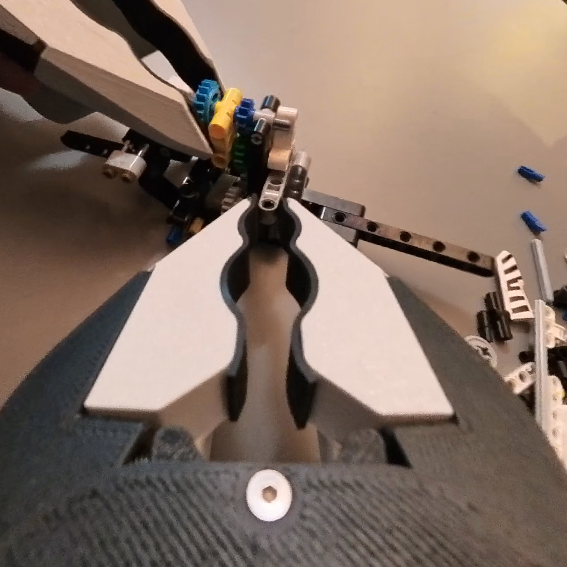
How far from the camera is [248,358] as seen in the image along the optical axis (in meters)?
0.167

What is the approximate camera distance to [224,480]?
5.5 cm

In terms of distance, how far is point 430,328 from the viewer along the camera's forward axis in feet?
0.272

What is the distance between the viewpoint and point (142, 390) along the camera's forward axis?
0.070 m

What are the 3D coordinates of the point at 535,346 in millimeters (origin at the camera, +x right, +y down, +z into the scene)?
(128, 30, 203)

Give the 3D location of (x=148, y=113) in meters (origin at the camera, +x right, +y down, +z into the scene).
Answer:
(-0.047, -0.060, 0.124)

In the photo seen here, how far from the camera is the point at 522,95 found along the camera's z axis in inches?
11.42

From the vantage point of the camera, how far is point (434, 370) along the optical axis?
0.075 meters

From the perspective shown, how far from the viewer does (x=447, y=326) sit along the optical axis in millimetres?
83

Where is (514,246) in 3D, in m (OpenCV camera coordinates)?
(0.136, -0.024, 0.226)

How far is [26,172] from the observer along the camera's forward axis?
0.561 feet

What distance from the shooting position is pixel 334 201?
6.73 inches
